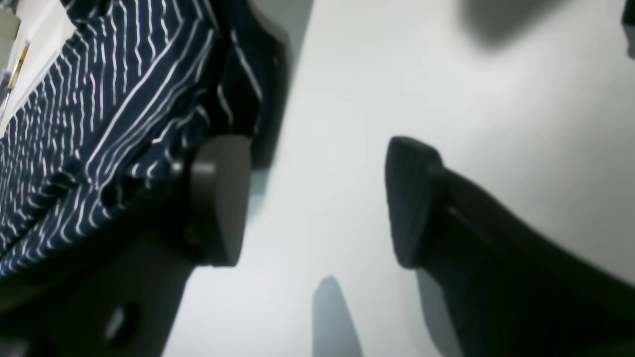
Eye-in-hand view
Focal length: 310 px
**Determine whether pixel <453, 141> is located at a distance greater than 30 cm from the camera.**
no

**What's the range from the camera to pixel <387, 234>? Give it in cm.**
15.3 cm

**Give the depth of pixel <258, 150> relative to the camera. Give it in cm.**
21.3 cm

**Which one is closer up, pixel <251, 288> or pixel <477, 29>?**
pixel <477, 29>

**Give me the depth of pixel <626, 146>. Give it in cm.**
11.3 cm

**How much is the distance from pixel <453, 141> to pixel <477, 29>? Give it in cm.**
5.7 cm

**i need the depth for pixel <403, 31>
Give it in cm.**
17.3 cm

